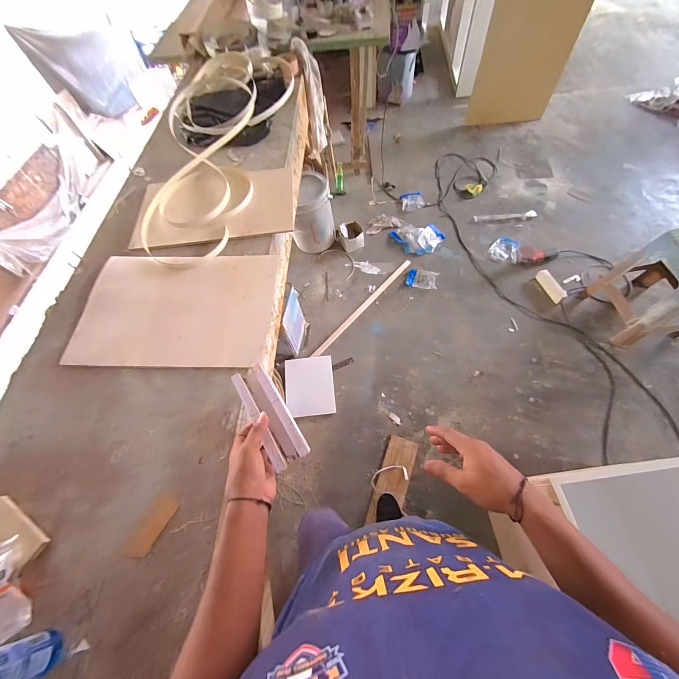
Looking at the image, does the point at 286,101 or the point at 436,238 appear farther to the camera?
the point at 436,238

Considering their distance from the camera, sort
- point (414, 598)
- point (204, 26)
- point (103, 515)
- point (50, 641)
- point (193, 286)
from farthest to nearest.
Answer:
point (204, 26) → point (193, 286) → point (103, 515) → point (50, 641) → point (414, 598)

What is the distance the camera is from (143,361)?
2.466 feet

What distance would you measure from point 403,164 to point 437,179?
1.009 ft

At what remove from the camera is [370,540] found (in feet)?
1.218

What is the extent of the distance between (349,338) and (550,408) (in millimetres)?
1041

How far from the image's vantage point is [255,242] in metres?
0.905

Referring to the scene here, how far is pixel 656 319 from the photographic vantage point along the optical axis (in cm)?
131.9

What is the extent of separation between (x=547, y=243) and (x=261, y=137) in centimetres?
179.1

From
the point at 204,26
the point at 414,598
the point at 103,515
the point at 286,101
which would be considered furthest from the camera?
the point at 204,26

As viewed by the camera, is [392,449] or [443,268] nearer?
[392,449]

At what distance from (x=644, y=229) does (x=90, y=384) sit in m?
2.775

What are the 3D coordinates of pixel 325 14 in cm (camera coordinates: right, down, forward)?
(-7.2, -170.0, 155.6)

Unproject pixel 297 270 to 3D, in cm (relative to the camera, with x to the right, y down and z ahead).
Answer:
(-26.5, -43.5, 187.4)

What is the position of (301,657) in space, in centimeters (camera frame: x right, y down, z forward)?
(-2.5, 21.4, 20.0)

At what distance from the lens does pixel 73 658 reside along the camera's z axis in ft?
1.652

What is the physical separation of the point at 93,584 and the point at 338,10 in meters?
2.416

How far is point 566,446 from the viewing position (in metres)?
1.365

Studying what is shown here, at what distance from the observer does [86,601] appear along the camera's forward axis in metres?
0.536

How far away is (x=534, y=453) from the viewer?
1311 mm

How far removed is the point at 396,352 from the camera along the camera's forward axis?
5.186ft

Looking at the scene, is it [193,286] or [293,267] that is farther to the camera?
[293,267]

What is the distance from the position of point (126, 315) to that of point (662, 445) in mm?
2135
